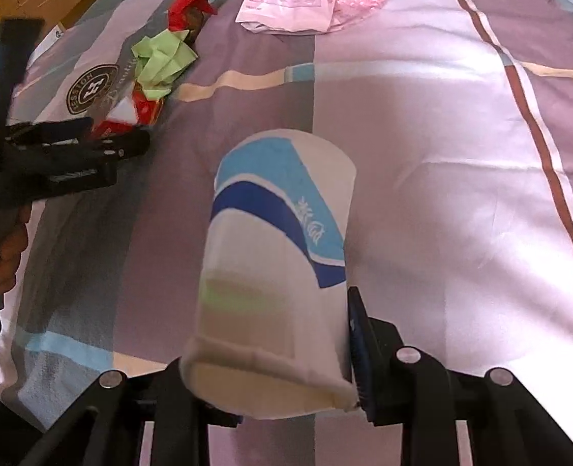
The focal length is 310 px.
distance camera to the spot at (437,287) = 13.1 centimetres
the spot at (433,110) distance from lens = 16.8 centimetres
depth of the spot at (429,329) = 12.5 centimetres
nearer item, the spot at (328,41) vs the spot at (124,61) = the spot at (328,41)
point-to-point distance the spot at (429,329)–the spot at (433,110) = 13.1 centimetres
